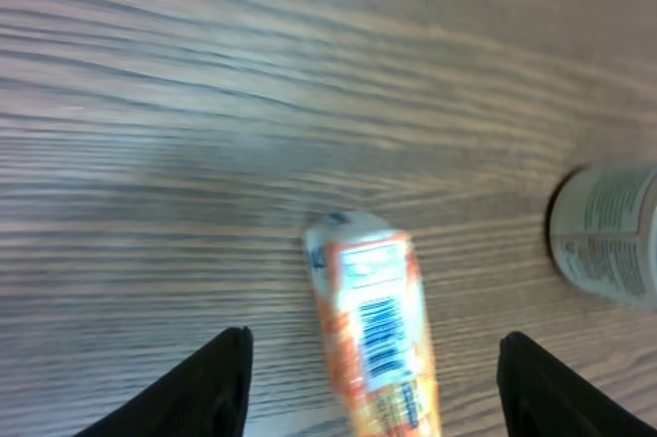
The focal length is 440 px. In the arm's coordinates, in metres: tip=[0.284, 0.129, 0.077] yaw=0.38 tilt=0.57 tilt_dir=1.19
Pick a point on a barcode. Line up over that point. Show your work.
Barcode: pixel (384, 332)
Where the gripper would land: (328, 308)
Error right in the picture ≈ 0.015 m
Error up in the picture ≈ -0.007 m
Picture right, in the arm's axes = (cos(yaw), sin(yaw)) = (cos(0.38), sin(0.38)) = (0.929, 0.371)
Picture up, in the arm's axes = (-sin(yaw), cos(yaw)) = (-0.371, 0.929)
Move = error right * picture right + error up * picture up = 0.015 * (0.929, 0.371) + (-0.007) * (-0.371, 0.929) = (0.017, -0.001) m
Target = tip + move = (0.284, 0.129) + (0.017, -0.001) = (0.301, 0.128) m
Length of the move = sqrt(0.017^2 + (-0.001)^2) = 0.017 m
Lined up to begin with (within 0.02 m)? 0.017 < 0.02, so yes
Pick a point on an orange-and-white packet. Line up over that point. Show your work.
Orange-and-white packet: pixel (363, 263)
Where the gripper would land: (328, 308)
Error right in the picture ≈ 0.009 m
Error up in the picture ≈ 0.014 m
Picture right, in the arm's axes = (cos(yaw), sin(yaw)) = (cos(0.38), sin(0.38)) = (0.929, 0.371)
Picture up, in the arm's axes = (-sin(yaw), cos(yaw)) = (-0.371, 0.929)
Move = error right * picture right + error up * picture up = 0.009 * (0.929, 0.371) + 0.014 * (-0.371, 0.929) = (0.003, 0.016) m
Target = tip + move = (0.284, 0.129) + (0.003, 0.016) = (0.287, 0.145) m
Length of the move = sqrt(0.003^2 + 0.016^2) = 0.016 m
Lined up to begin with (within 0.02 m)? 0.016 < 0.02, so yes
